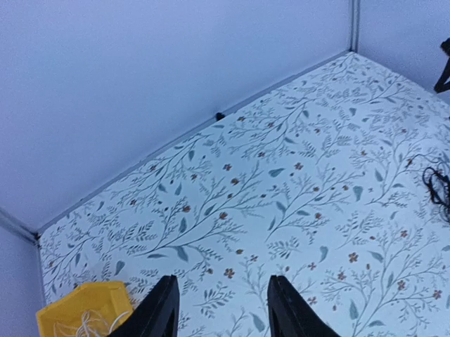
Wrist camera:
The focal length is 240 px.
Is the part of the yellow bin at column 103, row 298 lost if only the right half of the frame is kept?
a) yes b) no
a) yes
To push the matte printed cloth at column 302, row 187 out of the shot without it ever being centred, should the camera turn left or right?
a) right b) left
b) left
Is the horizontal gap from the yellow bin at column 103, row 298 to the left edge bigger than half the image width?
a) yes b) no
b) no
